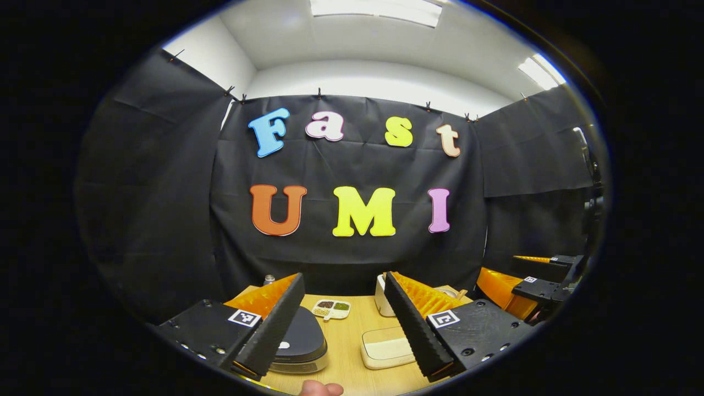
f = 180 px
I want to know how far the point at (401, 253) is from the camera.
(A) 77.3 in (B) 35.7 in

B

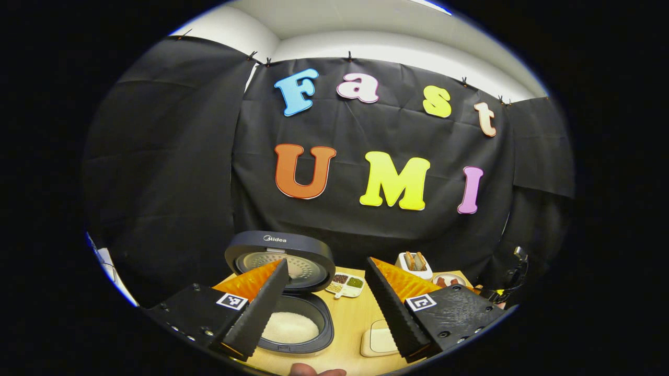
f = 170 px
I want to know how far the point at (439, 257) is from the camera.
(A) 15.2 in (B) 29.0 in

B

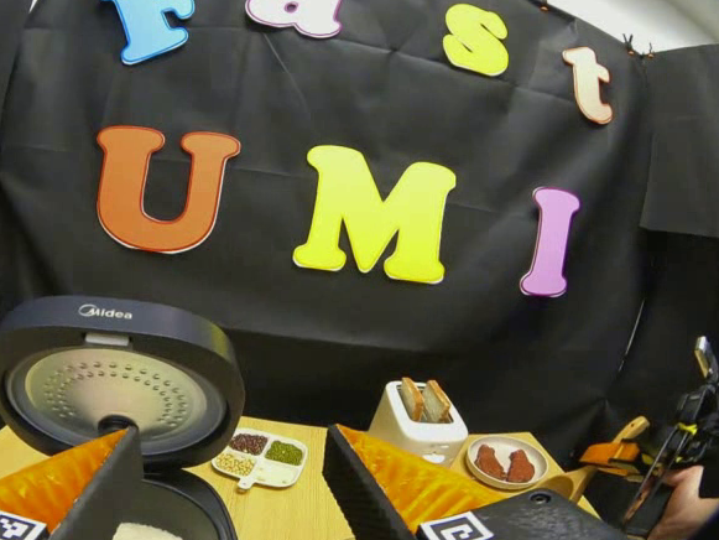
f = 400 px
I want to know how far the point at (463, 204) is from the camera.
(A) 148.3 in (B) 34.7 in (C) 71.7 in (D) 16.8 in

B

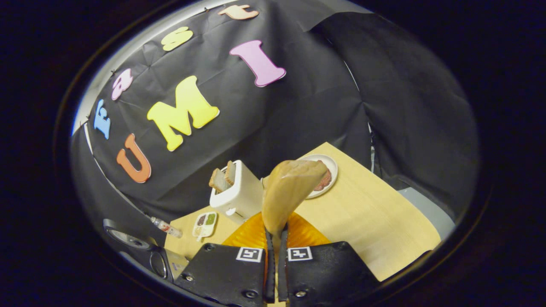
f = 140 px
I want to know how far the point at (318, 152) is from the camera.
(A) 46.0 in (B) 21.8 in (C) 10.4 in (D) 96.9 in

B

